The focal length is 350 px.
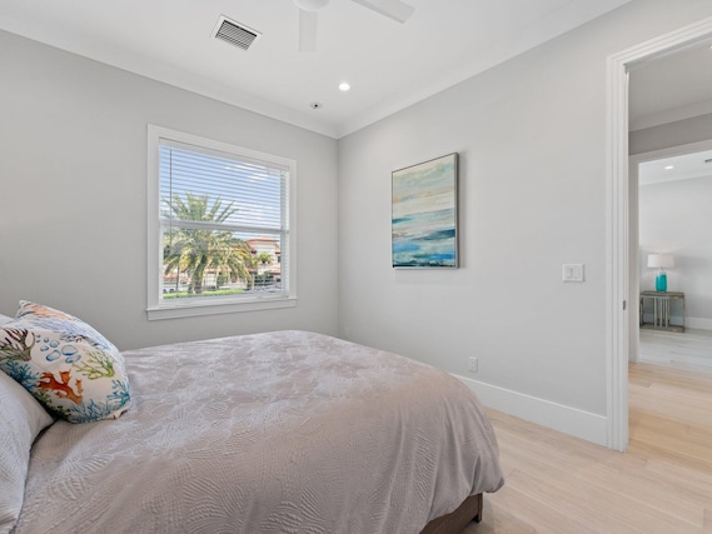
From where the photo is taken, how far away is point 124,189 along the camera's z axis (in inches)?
110

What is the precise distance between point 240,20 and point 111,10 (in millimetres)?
818

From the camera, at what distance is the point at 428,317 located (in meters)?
3.18

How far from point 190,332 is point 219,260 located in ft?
2.29

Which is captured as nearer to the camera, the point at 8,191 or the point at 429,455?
the point at 429,455

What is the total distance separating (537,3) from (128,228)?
11.0 ft

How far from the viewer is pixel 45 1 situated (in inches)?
89.3

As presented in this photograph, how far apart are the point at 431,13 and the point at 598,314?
225 centimetres

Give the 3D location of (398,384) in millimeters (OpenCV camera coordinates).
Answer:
(173, 474, 1389)

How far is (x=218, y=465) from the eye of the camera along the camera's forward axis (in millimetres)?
880

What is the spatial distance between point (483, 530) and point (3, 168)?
3.48m

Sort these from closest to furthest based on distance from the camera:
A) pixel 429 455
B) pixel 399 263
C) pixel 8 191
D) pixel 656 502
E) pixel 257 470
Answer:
pixel 257 470 → pixel 429 455 → pixel 656 502 → pixel 8 191 → pixel 399 263

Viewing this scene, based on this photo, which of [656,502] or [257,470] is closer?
[257,470]

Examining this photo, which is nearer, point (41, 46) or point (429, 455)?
point (429, 455)

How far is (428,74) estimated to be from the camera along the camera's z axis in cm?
301

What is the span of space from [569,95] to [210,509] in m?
2.85

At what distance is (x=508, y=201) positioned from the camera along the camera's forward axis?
261cm

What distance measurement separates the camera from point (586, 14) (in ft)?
7.06

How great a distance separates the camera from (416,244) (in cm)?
322

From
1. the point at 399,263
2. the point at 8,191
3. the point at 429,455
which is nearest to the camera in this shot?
the point at 429,455

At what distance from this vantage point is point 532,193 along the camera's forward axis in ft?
8.08

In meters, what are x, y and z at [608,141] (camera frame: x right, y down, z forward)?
(1.56, -0.77, 2.07)

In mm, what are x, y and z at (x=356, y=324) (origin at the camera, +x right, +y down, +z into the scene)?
(5, 657, 3948)
